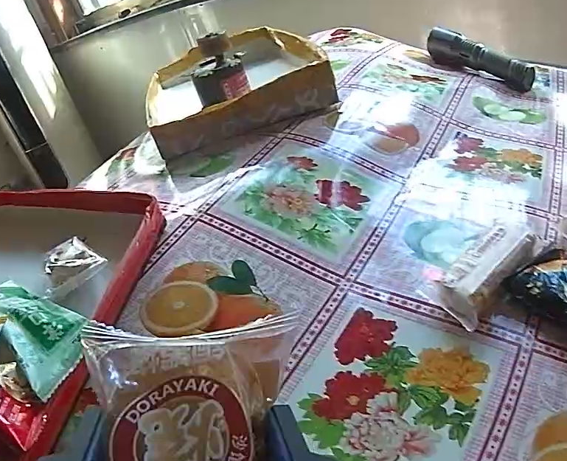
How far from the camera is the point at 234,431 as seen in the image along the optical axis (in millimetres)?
99

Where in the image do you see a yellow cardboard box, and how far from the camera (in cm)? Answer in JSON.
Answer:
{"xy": [248, 111], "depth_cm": 40.0}

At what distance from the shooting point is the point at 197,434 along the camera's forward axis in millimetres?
97

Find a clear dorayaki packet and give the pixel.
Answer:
[183, 438]

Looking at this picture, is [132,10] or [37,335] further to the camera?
[132,10]

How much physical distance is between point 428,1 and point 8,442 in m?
1.279

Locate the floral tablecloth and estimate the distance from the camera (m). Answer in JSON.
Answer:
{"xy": [410, 379], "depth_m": 0.222}

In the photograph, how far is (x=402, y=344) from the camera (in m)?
0.241

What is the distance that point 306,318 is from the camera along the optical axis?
0.265 m

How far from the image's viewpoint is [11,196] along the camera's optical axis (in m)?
0.340

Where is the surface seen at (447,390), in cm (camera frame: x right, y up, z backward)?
(8.7, -7.7, -21.2)

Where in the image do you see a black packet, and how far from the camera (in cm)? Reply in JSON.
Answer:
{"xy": [566, 288], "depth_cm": 22.2}

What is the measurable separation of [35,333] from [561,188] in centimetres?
39.7

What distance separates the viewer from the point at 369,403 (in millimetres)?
216

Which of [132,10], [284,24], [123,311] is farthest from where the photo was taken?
[132,10]

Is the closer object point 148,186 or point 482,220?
point 482,220

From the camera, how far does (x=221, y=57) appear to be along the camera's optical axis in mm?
445

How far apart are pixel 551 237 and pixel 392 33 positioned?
1.064 meters

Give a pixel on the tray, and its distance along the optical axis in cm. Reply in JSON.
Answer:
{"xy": [141, 231], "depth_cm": 27.4}

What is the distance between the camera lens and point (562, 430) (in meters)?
0.177

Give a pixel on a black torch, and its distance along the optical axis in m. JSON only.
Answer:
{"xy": [480, 54], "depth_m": 0.514}

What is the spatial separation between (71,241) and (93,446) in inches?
9.18

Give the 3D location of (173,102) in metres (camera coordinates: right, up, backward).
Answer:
(-0.135, 0.169, -0.561)
